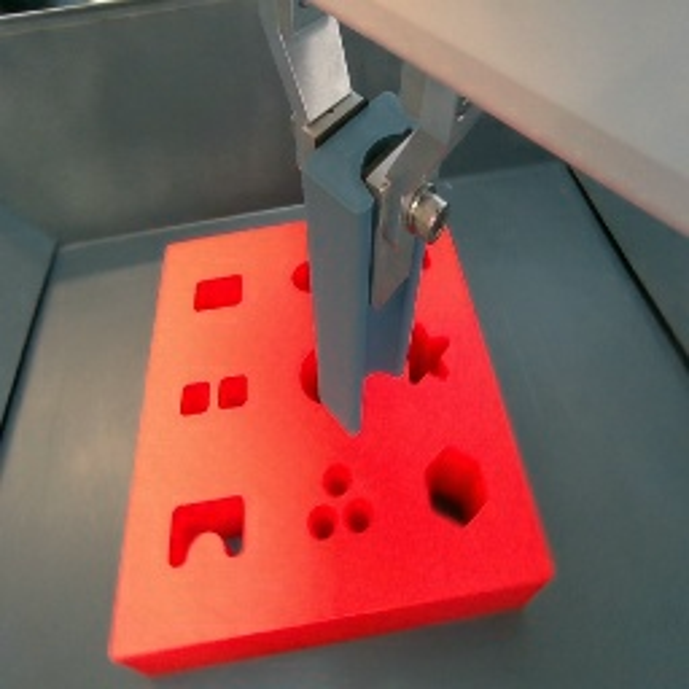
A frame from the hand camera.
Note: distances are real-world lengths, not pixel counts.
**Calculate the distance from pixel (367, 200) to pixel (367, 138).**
18 millimeters

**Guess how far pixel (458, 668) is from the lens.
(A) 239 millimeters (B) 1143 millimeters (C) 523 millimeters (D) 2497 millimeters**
(A)

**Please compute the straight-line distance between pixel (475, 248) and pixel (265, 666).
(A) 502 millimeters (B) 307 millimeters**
(B)

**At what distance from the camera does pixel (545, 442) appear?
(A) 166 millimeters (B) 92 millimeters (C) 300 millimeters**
(C)

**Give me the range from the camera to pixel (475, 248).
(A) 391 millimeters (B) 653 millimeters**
(A)

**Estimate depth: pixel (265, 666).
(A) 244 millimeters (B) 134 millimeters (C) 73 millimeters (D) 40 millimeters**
(A)

